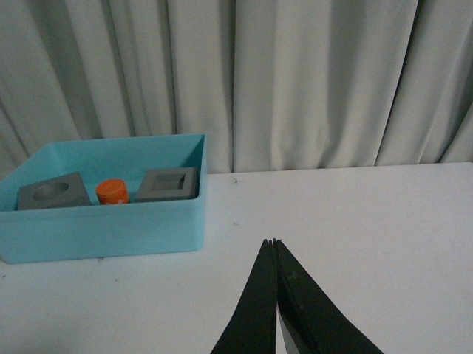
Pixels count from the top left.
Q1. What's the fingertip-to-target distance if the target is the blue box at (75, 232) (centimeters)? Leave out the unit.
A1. 39.5

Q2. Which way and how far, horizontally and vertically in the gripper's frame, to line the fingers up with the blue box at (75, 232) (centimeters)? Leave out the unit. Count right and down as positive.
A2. (-23.7, 20.1)

